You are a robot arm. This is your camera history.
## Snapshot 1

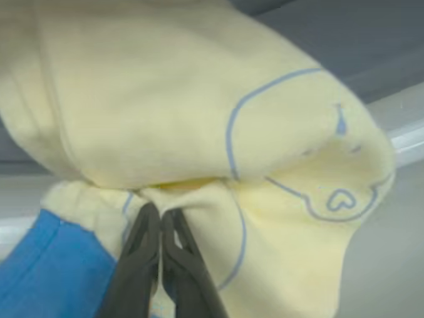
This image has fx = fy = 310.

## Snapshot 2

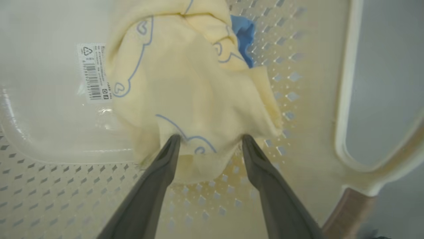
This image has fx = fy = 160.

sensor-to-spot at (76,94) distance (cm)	15.2
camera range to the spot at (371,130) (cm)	27.9
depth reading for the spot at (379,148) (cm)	29.7
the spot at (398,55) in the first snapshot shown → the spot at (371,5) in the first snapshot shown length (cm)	2.8
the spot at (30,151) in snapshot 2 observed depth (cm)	15.4
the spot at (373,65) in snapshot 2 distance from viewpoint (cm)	24.5
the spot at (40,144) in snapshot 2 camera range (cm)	15.5
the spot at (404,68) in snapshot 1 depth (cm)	12.9
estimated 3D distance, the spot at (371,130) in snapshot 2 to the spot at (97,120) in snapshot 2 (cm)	41.9
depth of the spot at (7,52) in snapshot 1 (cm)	10.8
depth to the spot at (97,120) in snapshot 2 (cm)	16.0
